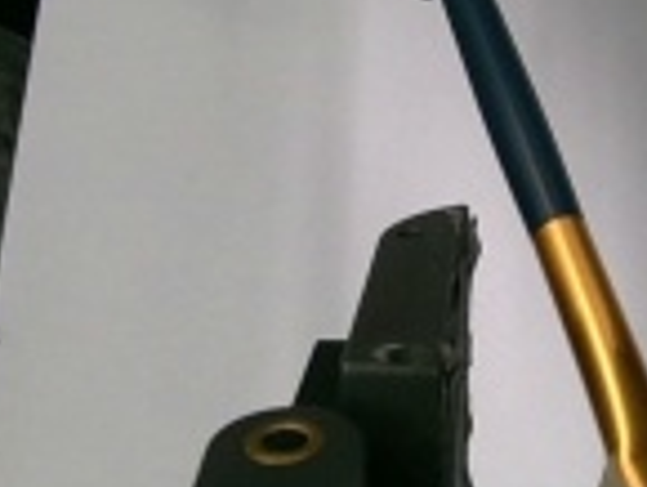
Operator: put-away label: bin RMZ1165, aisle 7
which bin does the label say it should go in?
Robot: bin RMZ1165
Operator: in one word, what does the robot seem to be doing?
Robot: reaching
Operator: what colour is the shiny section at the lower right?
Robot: gold
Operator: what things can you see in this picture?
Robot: a long two-tone handle like a brush's, a dark gripper part and a plain pale surface.
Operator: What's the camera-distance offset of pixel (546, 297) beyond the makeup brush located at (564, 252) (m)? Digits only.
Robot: 0.113
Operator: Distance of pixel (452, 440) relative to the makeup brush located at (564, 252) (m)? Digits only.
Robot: 0.037
